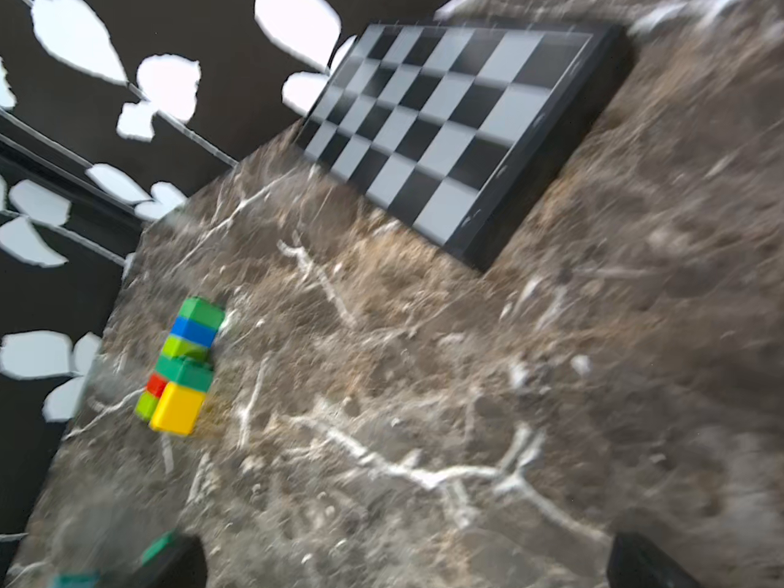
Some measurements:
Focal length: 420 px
how much do we translate the arm in the plane normal to the approach direction to target the fuzzy checkered board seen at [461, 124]
Answer in cm. A rough figure will do.
4 centimetres right / 7 centimetres up.
what's the forward distance to the fuzzy checkered board from the fingertips along the approach axis
Answer in cm. A rough figure will do.
Roughly 23 centimetres.
